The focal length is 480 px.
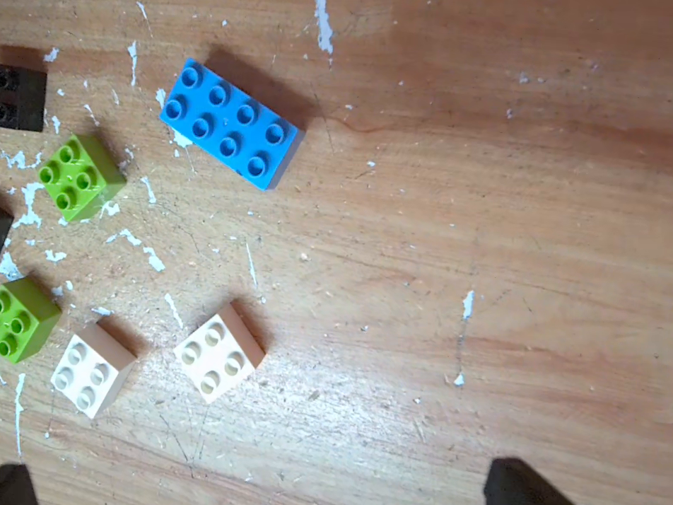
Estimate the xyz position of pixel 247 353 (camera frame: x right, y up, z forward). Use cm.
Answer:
(-4.6, -4.5, 23.3)

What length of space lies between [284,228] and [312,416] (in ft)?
0.299

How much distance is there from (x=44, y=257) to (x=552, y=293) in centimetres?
26.7

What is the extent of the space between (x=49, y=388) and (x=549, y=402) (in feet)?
0.880

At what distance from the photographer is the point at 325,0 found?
0.722 ft

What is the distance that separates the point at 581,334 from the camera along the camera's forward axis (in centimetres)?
23.0

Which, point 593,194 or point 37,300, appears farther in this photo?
point 37,300

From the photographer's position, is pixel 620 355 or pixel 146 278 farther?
pixel 146 278

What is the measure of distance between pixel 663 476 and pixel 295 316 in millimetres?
168

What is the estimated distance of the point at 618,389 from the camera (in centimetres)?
23.1

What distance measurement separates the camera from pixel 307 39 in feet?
0.734

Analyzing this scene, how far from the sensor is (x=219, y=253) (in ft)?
0.802

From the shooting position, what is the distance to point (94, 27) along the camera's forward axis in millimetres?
234

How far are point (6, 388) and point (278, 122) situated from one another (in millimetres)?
232

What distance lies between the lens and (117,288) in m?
0.254

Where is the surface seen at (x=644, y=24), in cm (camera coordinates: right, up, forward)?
(12.1, 8.7, 20.9)

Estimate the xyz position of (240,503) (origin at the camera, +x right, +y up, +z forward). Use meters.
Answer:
(-0.055, -0.126, 0.262)

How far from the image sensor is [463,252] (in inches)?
9.06

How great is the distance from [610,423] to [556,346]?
0.122 feet

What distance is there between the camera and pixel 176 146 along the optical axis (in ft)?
0.784

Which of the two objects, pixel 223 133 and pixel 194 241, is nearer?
pixel 223 133
